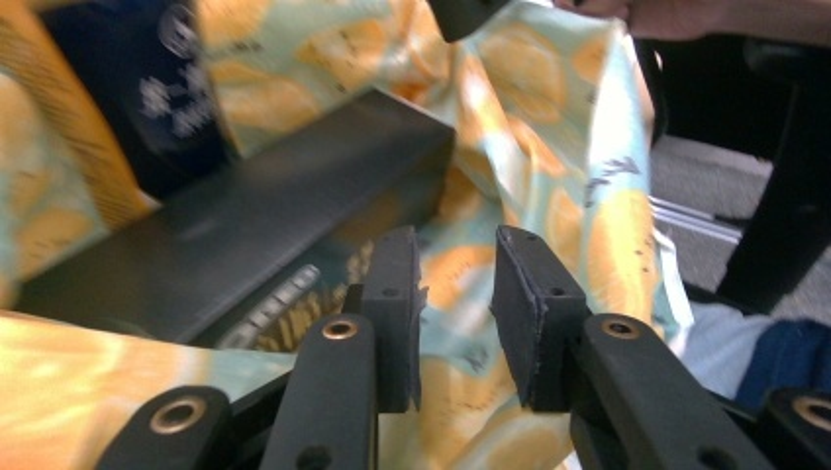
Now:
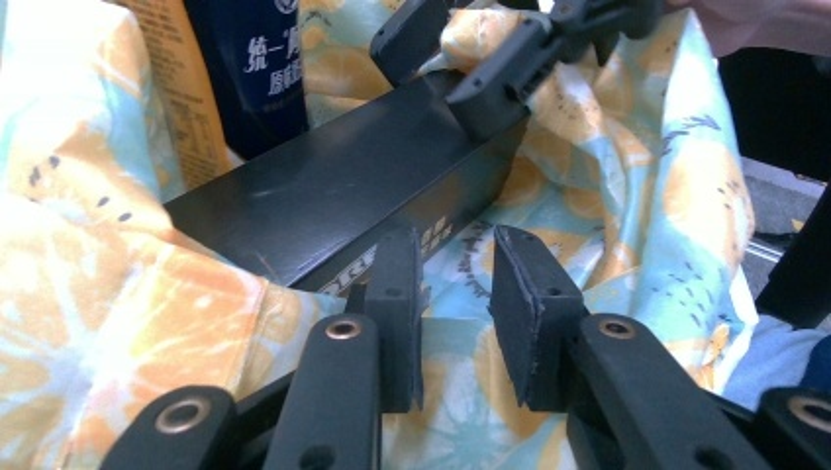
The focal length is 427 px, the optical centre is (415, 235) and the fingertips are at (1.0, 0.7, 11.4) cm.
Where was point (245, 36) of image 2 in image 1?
[134, 77]
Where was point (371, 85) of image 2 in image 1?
[298, 115]
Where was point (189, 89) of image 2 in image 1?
[88, 136]
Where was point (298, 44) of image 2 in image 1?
[206, 80]
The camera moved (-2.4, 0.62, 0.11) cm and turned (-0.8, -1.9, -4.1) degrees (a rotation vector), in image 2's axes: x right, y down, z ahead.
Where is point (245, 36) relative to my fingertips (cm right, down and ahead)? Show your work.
In image 1: (134, 77)
Lens distortion: small
With the camera's turn undone = (134, 77) rotated by (0.8, 1.9, 4.1) degrees = (164, 55)
Disparity in x = 164 − 245 = -81 px
Pixels from centre = 164 − 415 = -251 px
Depth = (focal length × move right − pixels from centre × move ahead) ÷ disparity = (427 × (-2.4) − (-251) × 0.11) ÷ (-81) = (-1024.8 − (-27.61)) ÷ (-81) = -997.19 ÷ (-81) = 12.3 cm
Right of the camera = (x − centre x) × depth ÷ focal length = (245 − 415) × 12.3 ÷ 427 = -4.9 cm
Down from the camera = (y − centre y) × depth ÷ focal length = (36 − 235) × 12.3 ÷ 427 = -5.7 cm
Offset = (right, down, depth) − fingertips = (-4.9, -5.7, 12.3) − (1.0, 0.7, 11.4) = (-5.9, -6.4, 0.9) cm
Between the fingers? no
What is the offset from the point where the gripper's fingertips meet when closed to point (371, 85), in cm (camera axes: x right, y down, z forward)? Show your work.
In image 1: (298, 115)
Lens distortion: small
With the camera's turn undone = (298, 115) rotated by (0.8, 1.9, 4.1) degrees = (322, 102)
Disparity in x = 322 − 371 = -49 px
Pixels from centre = 322 − 415 = -93 px
Depth = (focal length × move right − pixels from centre × move ahead) ÷ disparity = (427 × (-2.4) − (-93) × 0.11) ÷ (-49) = (-1024.8 − (-10.23)) ÷ (-49) = -1014.57 ÷ (-49) = 20.7 cm
Right of the camera = (x − centre x) × depth ÷ focal length = (371 − 415) × 20.7 ÷ 427 = -2.1 cm
Down from the camera = (y − centre y) × depth ÷ focal length = (85 − 235) × 20.7 ÷ 427 = -7.3 cm
Offset = (right, down, depth) − fingertips = (-2.1, -7.3, 20.7) − (1.0, 0.7, 11.4) = (-3.1, -8.0, 9.3) cm
Between the fingers? no
